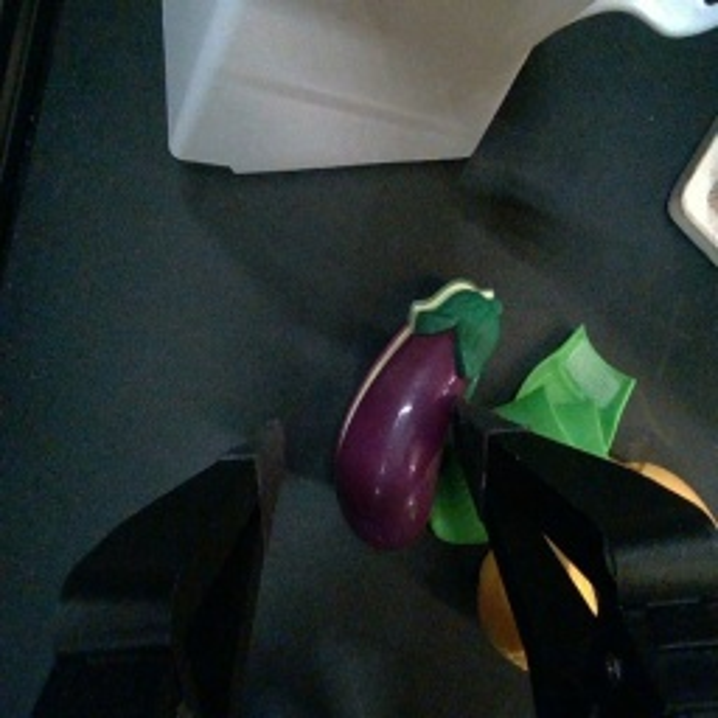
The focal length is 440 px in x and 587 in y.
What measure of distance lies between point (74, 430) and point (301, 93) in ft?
0.445

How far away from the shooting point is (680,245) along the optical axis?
15.8 cm

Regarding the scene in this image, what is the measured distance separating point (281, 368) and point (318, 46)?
3.64 inches

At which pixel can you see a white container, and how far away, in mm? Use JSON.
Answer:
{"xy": [366, 88], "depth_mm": 110}

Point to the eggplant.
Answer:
(399, 430)

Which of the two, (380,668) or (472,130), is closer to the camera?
(472,130)

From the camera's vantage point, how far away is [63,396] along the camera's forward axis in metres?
0.171

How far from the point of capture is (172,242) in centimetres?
16.5

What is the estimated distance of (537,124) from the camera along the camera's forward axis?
0.157 m

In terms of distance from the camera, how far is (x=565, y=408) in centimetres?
14.9

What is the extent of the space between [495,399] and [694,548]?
93 mm

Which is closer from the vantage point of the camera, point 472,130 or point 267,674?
point 472,130

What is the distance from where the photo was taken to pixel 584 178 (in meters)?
0.158

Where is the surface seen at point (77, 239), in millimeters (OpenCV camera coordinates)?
(-108, -35, 167)

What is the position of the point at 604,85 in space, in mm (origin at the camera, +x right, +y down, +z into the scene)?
(87, -74, 156)

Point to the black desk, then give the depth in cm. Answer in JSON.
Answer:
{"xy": [169, 368], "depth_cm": 16.9}

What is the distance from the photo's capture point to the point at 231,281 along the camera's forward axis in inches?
6.51

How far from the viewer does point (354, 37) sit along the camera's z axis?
0.301 ft

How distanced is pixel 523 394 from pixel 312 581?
0.316 ft
